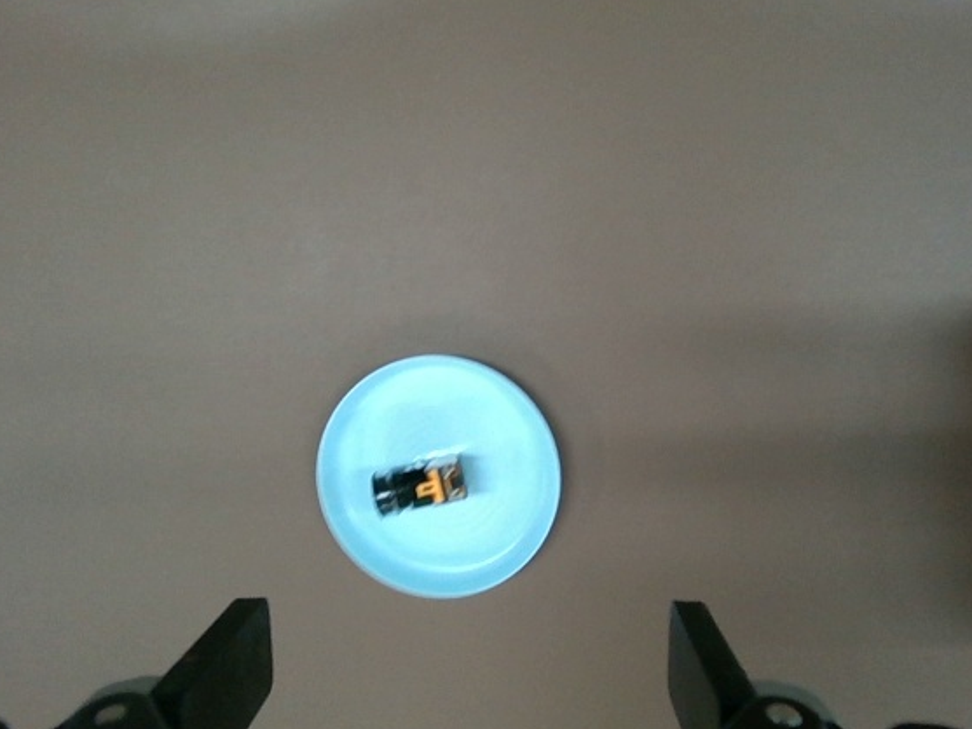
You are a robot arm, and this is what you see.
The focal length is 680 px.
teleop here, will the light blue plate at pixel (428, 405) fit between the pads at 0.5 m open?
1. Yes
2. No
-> 1
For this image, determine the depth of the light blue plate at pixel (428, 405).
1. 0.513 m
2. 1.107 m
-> 1
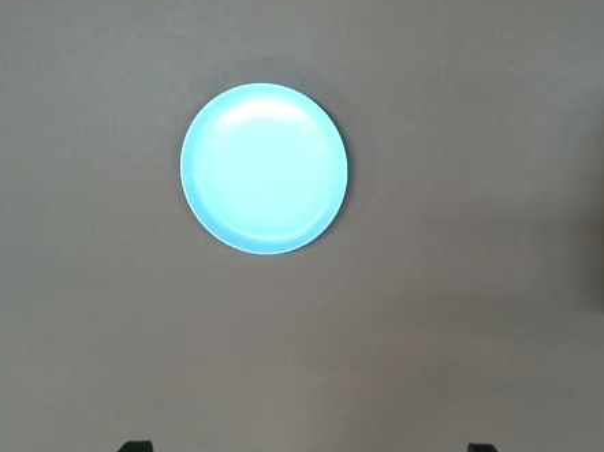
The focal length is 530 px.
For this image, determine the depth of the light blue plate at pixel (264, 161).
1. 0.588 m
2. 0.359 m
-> 1
